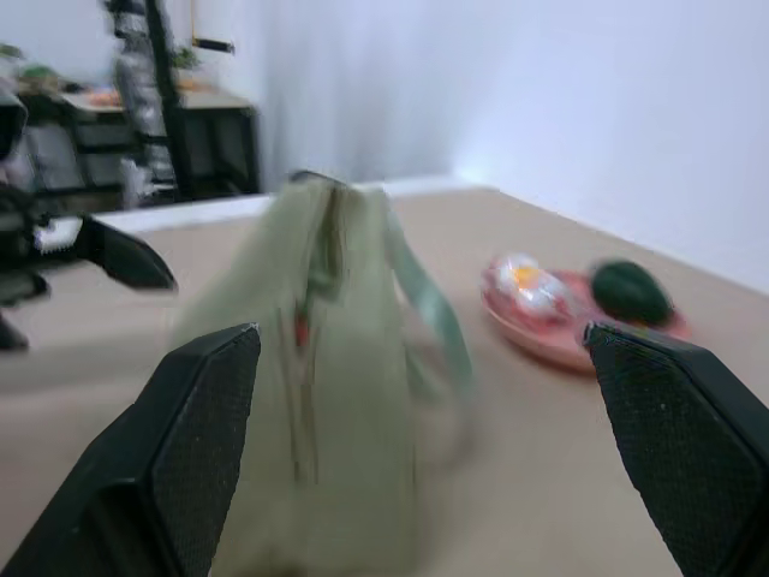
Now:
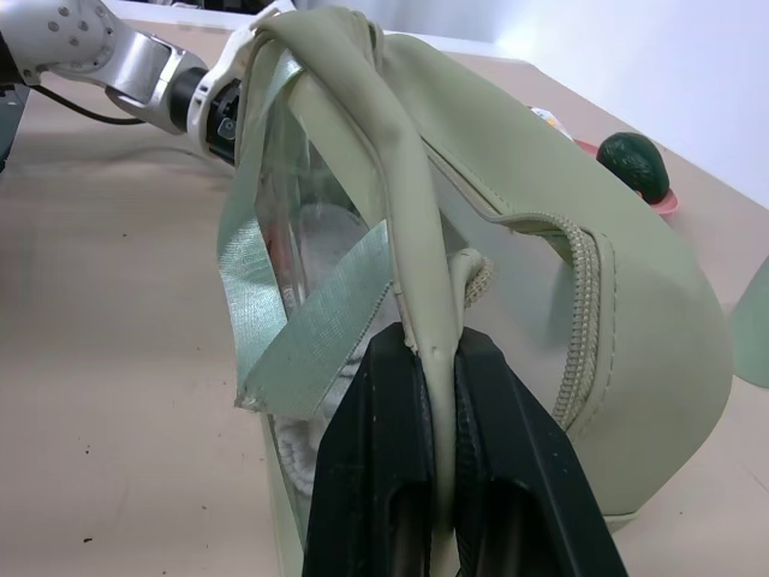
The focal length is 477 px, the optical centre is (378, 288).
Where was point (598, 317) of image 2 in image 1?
moved
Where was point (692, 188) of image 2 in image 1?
[693, 293]
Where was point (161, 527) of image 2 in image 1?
out of view
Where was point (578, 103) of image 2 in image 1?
[548, 220]
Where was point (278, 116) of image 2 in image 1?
hidden
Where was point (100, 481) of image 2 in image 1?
out of view
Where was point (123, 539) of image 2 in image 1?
out of view
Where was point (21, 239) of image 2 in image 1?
out of view
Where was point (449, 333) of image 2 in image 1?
moved
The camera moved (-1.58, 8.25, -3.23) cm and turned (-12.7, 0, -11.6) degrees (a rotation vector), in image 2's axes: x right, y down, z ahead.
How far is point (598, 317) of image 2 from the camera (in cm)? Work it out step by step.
In image 1: it moved, so can't triangulate
Depth by eye: about 9.1 cm
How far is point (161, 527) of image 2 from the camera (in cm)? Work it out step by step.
In image 1: out of view, so can't triangulate
Depth by eye: about 18.1 cm
